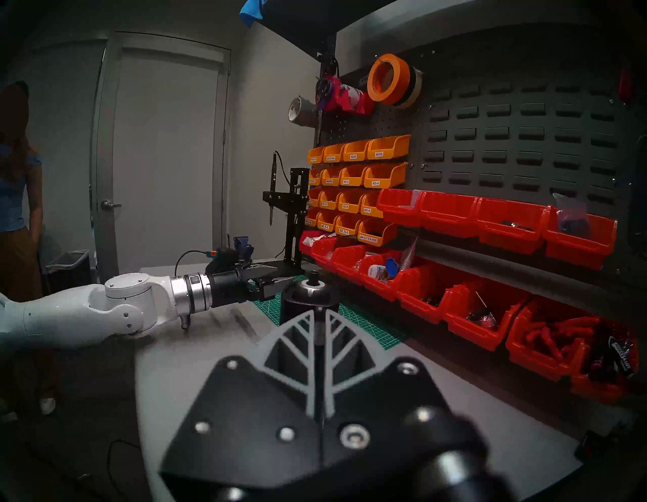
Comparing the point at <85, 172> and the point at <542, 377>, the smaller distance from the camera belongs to the point at <542, 377>.
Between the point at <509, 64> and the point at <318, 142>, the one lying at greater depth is the point at <318, 142>.
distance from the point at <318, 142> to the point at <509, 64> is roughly 0.674 meters
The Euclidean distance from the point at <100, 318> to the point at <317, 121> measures 0.830 meters.
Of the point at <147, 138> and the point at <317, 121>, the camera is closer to the point at <317, 121>.
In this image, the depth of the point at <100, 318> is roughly 0.320 meters.
